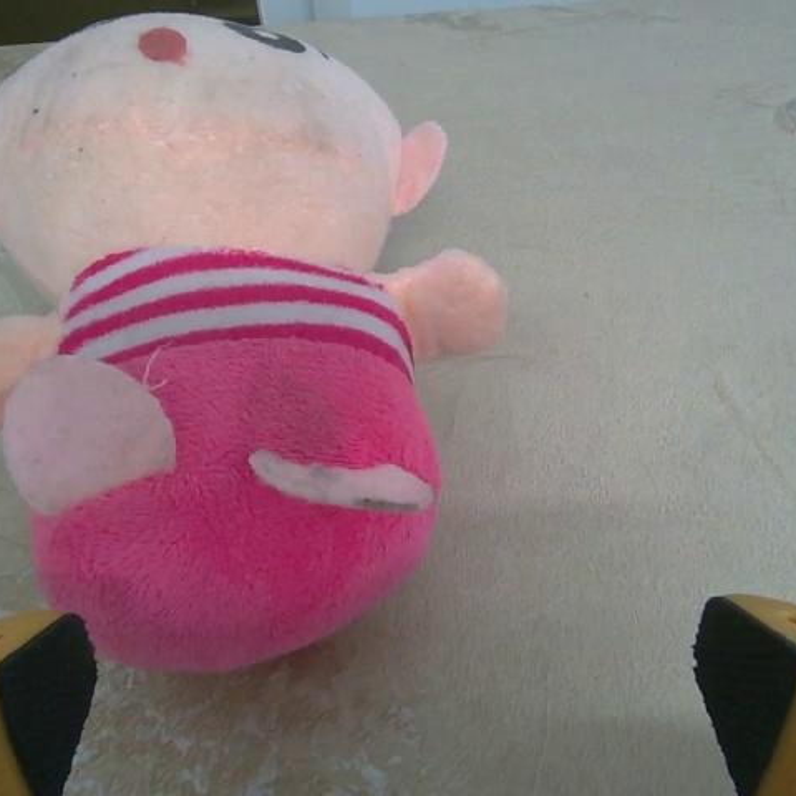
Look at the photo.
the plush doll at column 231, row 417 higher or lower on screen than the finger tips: higher
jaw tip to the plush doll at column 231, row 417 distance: 43mm
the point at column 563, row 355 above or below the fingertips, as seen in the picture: above
